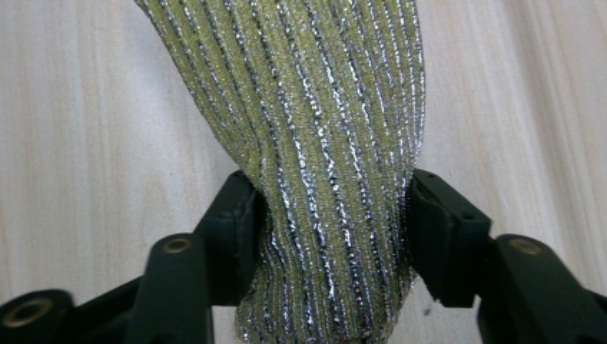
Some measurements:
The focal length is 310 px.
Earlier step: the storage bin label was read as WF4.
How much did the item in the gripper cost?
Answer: I can't tell its price from the photo.
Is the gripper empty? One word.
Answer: No
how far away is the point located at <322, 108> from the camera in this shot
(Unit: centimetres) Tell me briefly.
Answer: Somewhere near 7.1 centimeters.
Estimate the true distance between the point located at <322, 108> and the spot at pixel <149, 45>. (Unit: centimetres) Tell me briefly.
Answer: They're about 8.4 centimeters apart.
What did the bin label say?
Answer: It said WF4.
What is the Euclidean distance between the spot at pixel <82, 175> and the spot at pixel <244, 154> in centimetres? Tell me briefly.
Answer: I'd say 7.1 centimeters.
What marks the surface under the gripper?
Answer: It has a pale wood-grain pattern.
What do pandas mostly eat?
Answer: Pandas mostly eat bamboo.
